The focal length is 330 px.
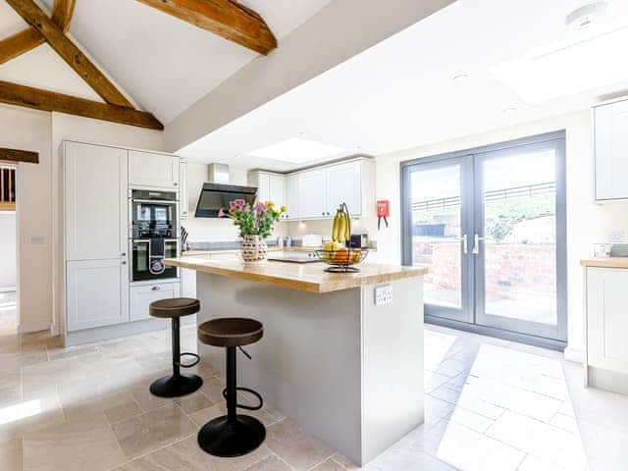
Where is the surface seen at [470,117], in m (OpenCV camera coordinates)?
(1.53, -1.16, 3.27)

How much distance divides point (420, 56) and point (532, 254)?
8.76 ft

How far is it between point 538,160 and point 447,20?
2.52 m

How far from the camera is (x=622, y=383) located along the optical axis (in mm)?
2494

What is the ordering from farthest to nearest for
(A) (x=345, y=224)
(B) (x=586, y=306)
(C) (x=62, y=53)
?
(C) (x=62, y=53)
(B) (x=586, y=306)
(A) (x=345, y=224)

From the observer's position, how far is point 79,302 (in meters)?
3.75

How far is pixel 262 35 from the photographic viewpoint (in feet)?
8.71

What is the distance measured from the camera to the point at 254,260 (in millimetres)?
2648

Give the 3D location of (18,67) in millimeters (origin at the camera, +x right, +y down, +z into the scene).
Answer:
(-3395, -1931, 3838)

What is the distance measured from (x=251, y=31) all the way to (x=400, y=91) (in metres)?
1.26

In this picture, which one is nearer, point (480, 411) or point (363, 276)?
point (363, 276)

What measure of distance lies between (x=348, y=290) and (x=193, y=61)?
2.98 meters

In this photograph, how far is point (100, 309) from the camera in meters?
3.88

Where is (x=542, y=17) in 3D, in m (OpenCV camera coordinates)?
(1.20, -1.15, 1.77)

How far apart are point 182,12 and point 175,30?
3.26ft

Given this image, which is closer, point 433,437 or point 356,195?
point 433,437

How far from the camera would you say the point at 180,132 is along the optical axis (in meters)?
4.40

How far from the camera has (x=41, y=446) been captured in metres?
1.91

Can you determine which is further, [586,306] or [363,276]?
[586,306]

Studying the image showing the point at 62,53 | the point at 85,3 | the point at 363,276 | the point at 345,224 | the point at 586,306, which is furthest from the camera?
the point at 62,53

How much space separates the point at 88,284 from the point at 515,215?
16.1 feet

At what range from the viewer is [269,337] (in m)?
2.36

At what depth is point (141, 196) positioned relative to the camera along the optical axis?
418 centimetres
